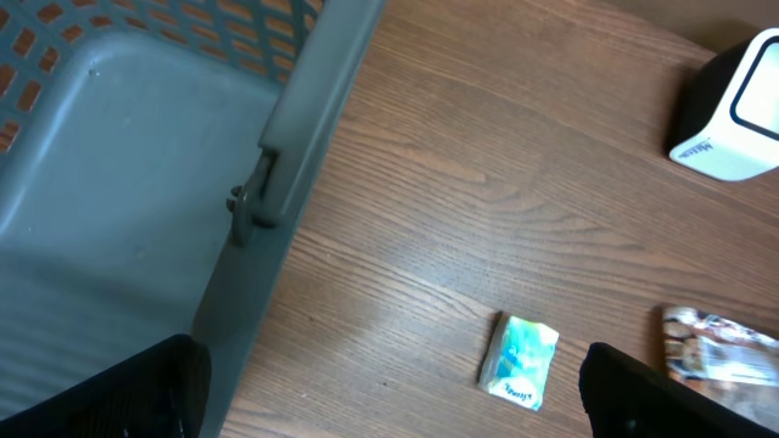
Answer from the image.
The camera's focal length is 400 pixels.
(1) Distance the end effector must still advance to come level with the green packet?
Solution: Estimated 7.6 inches.
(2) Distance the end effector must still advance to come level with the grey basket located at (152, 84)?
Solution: Estimated 12.8 inches.
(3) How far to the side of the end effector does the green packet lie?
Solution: My estimate is 4.6 inches right.
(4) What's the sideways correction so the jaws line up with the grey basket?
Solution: Just about 9.1 inches left.
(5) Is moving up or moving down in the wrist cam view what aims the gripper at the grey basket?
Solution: Shift up, then it points at the grey basket.
